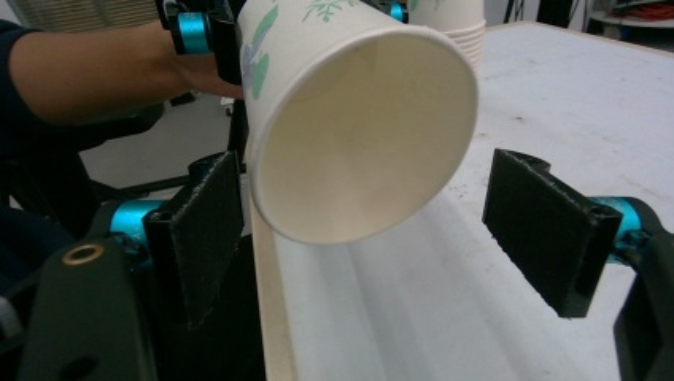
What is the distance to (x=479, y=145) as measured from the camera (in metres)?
0.32

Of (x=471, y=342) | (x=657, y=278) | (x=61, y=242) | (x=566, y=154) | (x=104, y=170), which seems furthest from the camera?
(x=104, y=170)

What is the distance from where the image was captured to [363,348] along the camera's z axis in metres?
0.18

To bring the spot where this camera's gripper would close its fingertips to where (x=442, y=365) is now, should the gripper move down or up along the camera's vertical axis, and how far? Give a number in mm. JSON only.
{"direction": "down", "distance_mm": 78}

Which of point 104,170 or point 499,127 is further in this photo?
point 104,170

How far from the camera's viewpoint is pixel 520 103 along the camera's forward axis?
1.222ft

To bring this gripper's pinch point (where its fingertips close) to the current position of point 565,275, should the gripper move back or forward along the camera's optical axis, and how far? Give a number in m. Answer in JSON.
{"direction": "back", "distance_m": 0.035}

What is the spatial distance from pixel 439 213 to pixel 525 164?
0.16 metres

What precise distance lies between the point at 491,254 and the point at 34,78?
15.96 inches

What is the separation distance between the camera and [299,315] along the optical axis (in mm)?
199

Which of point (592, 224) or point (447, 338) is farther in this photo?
point (447, 338)

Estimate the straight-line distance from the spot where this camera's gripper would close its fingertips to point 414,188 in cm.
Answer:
3.2

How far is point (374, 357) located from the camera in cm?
17.3

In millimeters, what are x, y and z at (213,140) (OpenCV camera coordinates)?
(-646, -261, 1815)

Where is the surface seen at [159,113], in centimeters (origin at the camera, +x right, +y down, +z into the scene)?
(-22.5, -9.7, 43.7)

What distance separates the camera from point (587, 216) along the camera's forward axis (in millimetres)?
72

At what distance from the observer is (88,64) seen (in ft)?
0.99

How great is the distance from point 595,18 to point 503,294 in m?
3.06

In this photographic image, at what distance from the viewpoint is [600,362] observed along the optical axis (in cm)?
15.7

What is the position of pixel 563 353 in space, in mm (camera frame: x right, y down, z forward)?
(108, 78, 163)

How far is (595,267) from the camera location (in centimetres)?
7.4

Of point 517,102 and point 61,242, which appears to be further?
point 517,102

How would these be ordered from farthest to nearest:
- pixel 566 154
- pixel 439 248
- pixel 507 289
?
pixel 566 154 → pixel 439 248 → pixel 507 289

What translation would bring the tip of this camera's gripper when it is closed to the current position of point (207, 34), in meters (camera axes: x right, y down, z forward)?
(-0.057, -0.065, 0.017)

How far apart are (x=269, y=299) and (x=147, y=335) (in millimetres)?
168

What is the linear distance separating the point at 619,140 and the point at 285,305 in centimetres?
30.8

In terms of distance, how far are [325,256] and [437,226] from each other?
0.266ft
